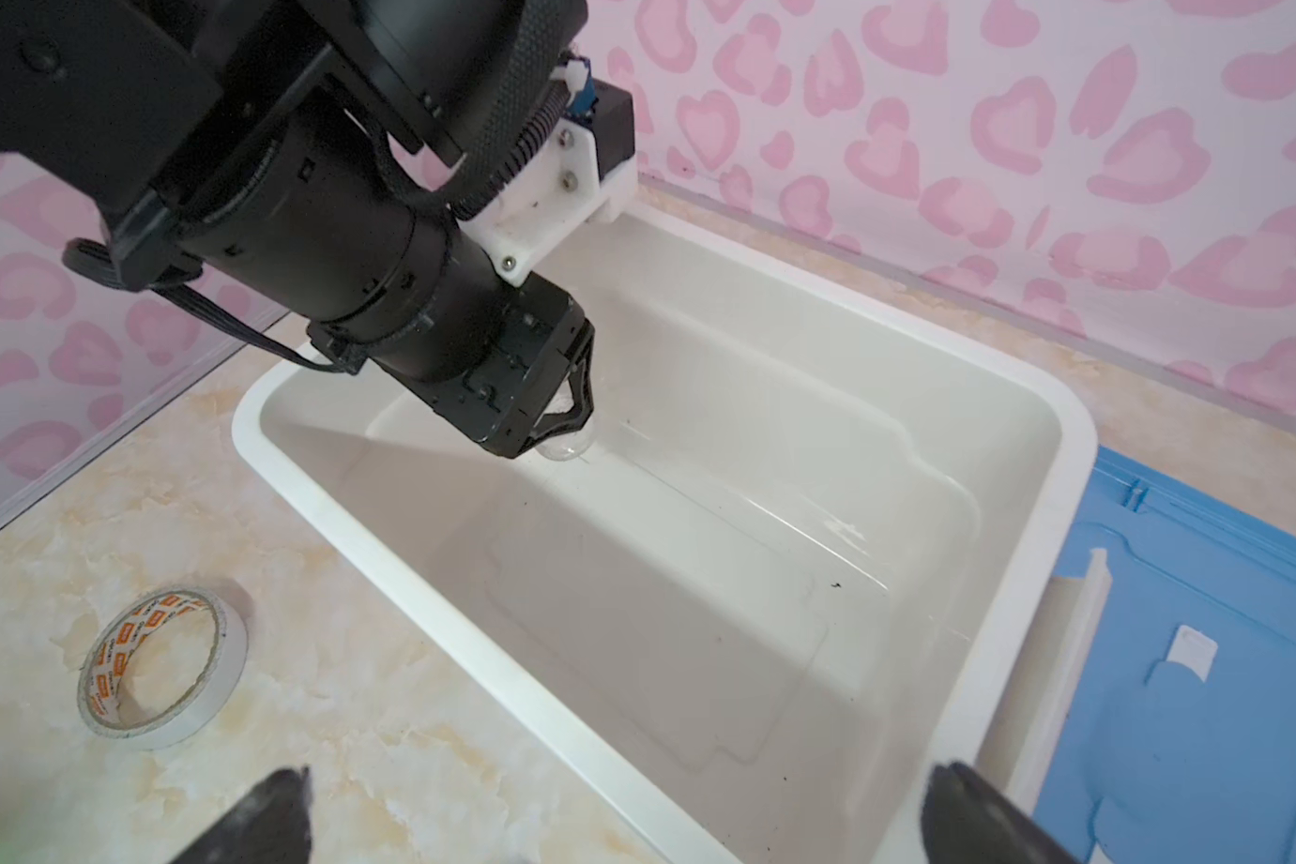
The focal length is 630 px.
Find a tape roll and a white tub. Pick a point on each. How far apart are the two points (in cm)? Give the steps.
Tape roll: pixel (172, 727), depth ≈ 37.4 cm
White tub: pixel (741, 601), depth ≈ 40.1 cm
Difference in the image plane ≈ 34.9 cm
Depth difference = 40.1 - 37.4 = 2.7 cm
Straight-line distance = √(difference in the image plane² + depth difference²) = √(34.9² + 2.7²) = 35.0 cm
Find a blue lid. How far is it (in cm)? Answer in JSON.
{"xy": [1286, 770], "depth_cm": 32.3}
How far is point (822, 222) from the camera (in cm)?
61.4
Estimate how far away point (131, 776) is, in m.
0.376
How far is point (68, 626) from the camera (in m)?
0.435
